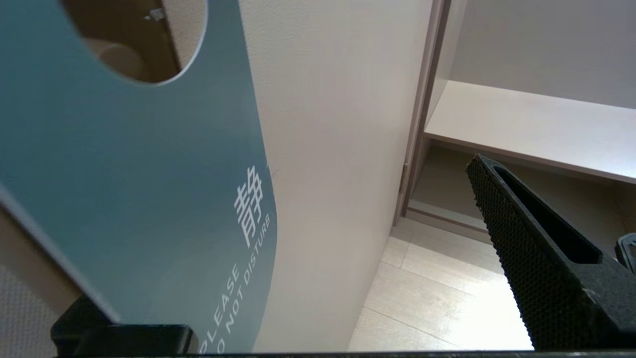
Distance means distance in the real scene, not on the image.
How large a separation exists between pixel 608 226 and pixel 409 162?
0.787m

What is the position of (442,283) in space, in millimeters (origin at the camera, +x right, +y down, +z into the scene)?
(408, 326, 1052)

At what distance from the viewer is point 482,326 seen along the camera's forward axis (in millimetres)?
950

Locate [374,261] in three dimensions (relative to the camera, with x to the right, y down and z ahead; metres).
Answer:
(0.173, 0.238, 0.991)

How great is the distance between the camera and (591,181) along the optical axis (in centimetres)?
128.6

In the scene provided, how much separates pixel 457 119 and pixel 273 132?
1004 millimetres

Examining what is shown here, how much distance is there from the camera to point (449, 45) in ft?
3.445

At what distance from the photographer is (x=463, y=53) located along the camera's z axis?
4.178ft

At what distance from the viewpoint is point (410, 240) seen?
117.5 centimetres

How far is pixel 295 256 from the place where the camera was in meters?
0.374

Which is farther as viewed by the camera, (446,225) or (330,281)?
(446,225)

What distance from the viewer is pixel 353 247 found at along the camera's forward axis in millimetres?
648

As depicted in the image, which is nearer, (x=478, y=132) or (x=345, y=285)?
(x=345, y=285)

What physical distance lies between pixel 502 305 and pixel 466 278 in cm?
12.4

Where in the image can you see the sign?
(124, 189)

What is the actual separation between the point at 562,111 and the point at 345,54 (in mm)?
1139

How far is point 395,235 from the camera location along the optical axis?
1.189 m

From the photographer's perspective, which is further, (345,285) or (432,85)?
(432,85)
